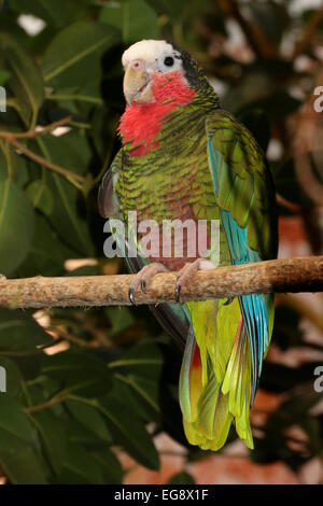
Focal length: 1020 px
What's the range from the camera to the parrot at pixel (195, 188)? -> ~72.5 cm.
Could you tell me how far apart the parrot at pixel (195, 188) and the spot at pixel (74, 45) really are? -> ~16.3 cm.
Estimate, in the real 3D scene, the distance from the spot at pixel (18, 64) to the spot at pixel (213, 114). -> ~15.3 cm.
Guess how far the spot at pixel (18, 64) is from the lens. -> ~76.0 cm.
Distance of the spot at pixel (171, 364) from camera < 42 cm? Return a boolean. -> False
The spot at pixel (213, 114) — depth? -> ~72.5 cm.
I'd like the distance from the camera to the spot at pixel (74, 45). -> ~79.5 cm.
